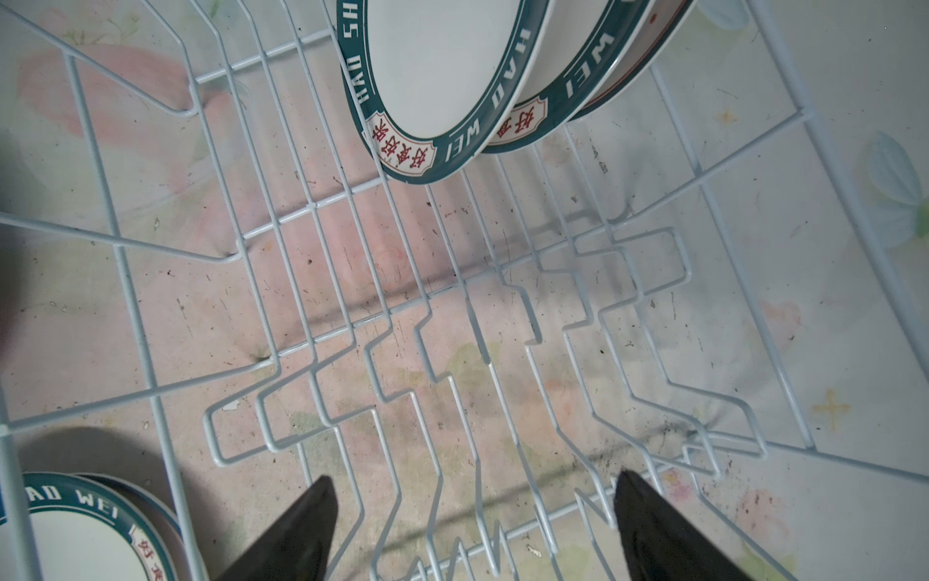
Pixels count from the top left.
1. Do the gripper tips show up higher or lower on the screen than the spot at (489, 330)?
lower
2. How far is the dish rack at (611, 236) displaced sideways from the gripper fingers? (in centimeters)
right: 9.7
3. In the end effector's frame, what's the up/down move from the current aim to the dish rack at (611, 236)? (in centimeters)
up: 2.6
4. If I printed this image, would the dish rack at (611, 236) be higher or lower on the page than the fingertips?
higher
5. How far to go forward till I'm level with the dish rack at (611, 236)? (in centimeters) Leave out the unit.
15.5
